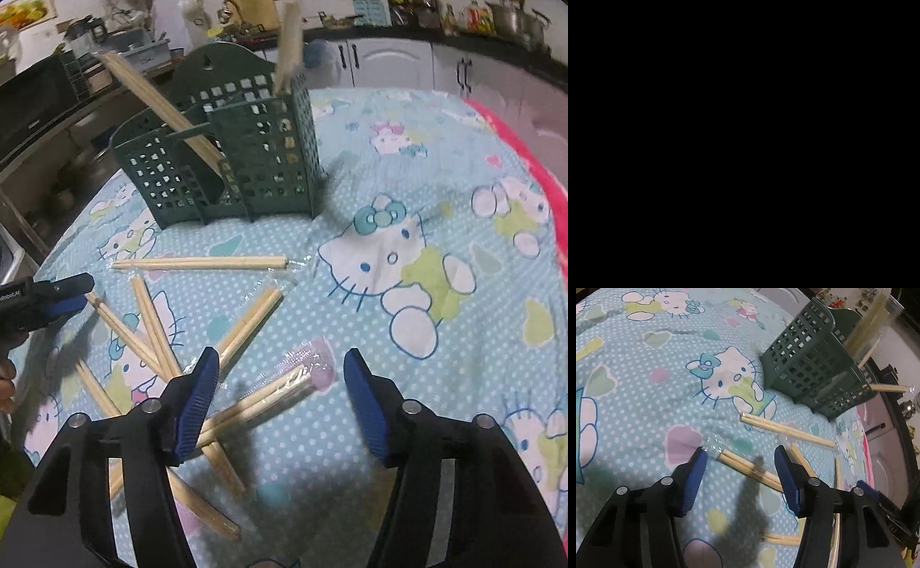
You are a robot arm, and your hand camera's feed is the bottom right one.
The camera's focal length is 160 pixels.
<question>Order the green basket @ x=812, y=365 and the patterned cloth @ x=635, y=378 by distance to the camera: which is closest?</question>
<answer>the patterned cloth</answer>
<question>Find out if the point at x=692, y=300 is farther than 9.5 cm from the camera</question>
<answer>yes</answer>
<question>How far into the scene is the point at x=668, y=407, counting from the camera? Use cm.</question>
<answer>11.0 cm</answer>
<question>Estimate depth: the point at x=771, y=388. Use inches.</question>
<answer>7.9 in</answer>
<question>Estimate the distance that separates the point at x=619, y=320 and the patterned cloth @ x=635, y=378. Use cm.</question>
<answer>9.0 cm</answer>
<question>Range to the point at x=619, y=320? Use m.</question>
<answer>0.098 m</answer>
